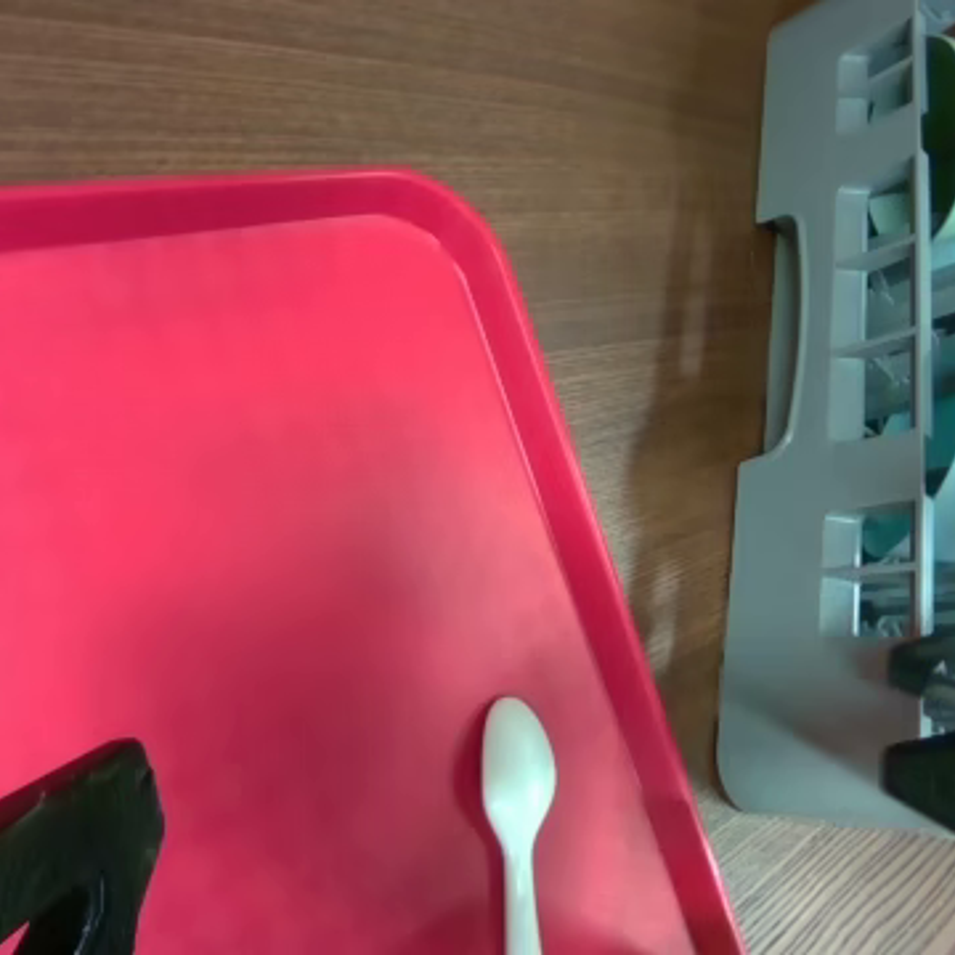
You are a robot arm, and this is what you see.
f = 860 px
The white spoon @ (518, 765) is positioned to the gripper's left.
The gripper's remaining advance to be level with the white spoon @ (518, 765) is 17 cm.
